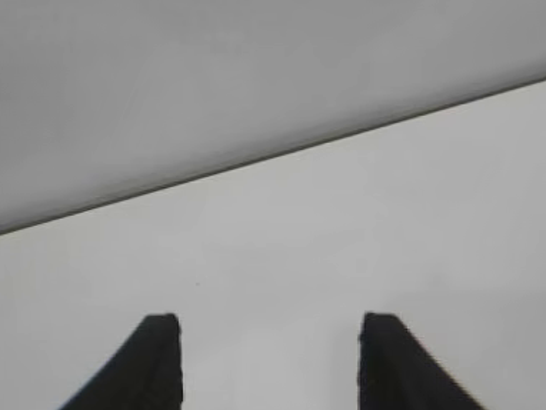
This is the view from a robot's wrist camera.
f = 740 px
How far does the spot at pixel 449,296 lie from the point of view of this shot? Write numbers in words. Three hundred twelve millimetres
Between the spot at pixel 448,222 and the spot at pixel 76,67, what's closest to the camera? The spot at pixel 76,67
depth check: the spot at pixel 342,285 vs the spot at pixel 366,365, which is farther The spot at pixel 342,285
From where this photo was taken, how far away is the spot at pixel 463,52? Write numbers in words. Three hundred forty-one millimetres
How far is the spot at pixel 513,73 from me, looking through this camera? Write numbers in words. Three hundred seventy-nine millimetres
